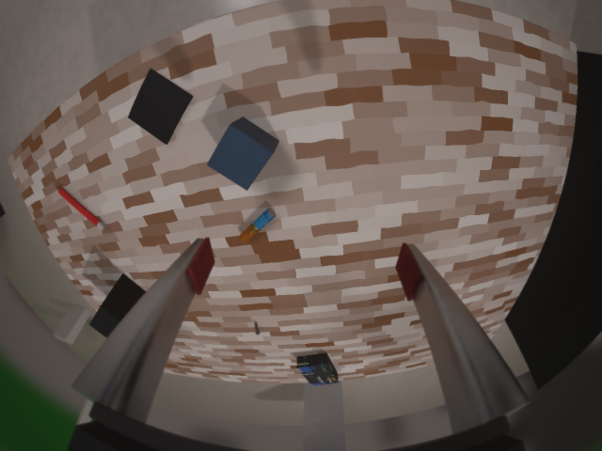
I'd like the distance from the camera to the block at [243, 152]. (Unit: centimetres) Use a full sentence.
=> The block at [243, 152] lies at roughly 16.6 centimetres from the camera.
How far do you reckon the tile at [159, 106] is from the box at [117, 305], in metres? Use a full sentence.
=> The distance separating the tile at [159, 106] and the box at [117, 305] is roughly 0.262 metres.
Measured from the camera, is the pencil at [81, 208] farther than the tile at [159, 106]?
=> yep
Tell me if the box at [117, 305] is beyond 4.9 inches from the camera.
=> yep
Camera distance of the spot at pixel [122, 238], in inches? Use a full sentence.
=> The distance from the camera to the spot at pixel [122, 238] is 10.2 inches.
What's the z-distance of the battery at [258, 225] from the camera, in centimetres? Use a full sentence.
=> Seen from the camera, the battery at [258, 225] lies at a depth of 23.1 centimetres.
